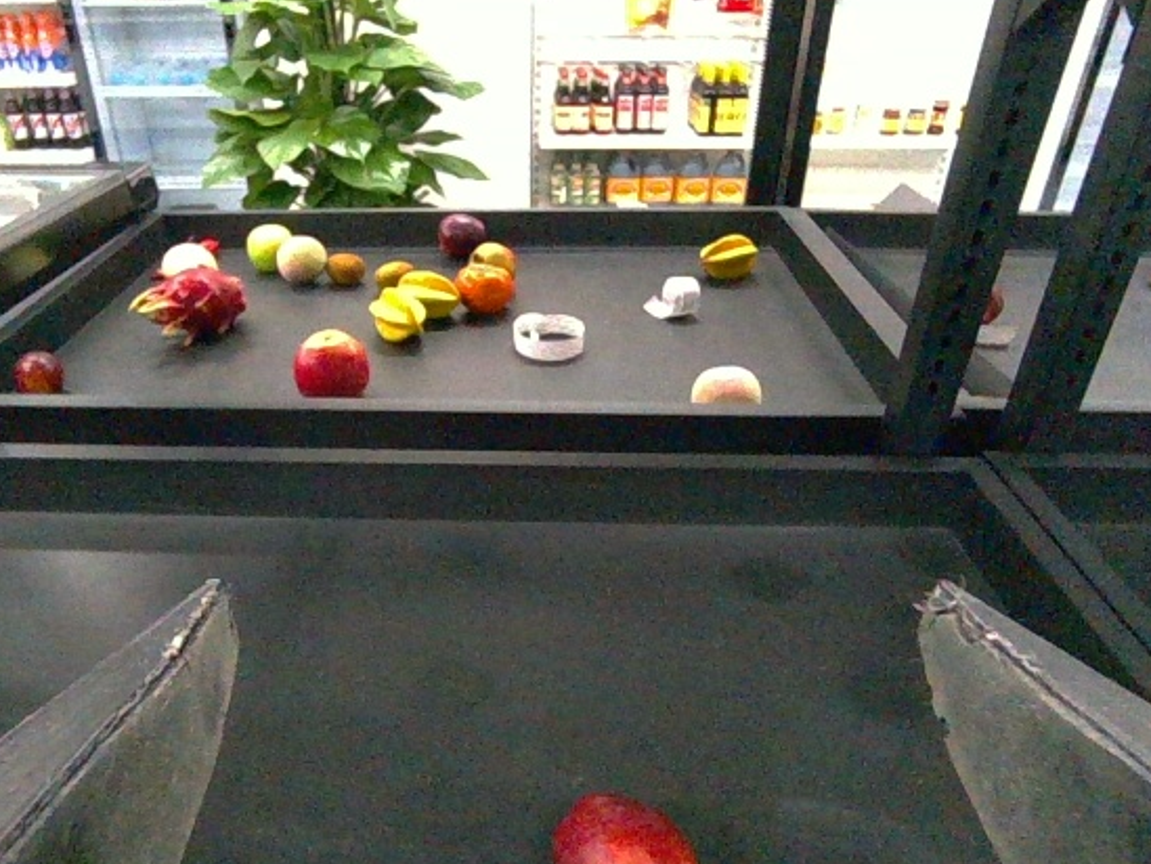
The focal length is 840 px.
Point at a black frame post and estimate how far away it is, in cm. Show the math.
Position in the image: (787, 133)
Endpoints: (768, 48), (824, 57)
Size in the image = √((824 − 768)² + (57 − 48)²) = 57 px
Real size ≈ 11.3 cm
Distance = focal length × real size / size in the image = 840 × 11.3 / 57 = 166.5 cm
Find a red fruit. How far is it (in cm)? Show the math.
Position in the image: (623, 856)
Endpoints: (554, 851), (692, 851)
Size in the image = 692 − 554 = 138 px
Real size ≈ 8.2 cm
Distance = focal length × real size / size in the image = 840 × 8.2 / 138 = 49.9 cm
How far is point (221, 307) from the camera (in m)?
1.199
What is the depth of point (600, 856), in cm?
47.8
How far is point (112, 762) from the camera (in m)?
0.074
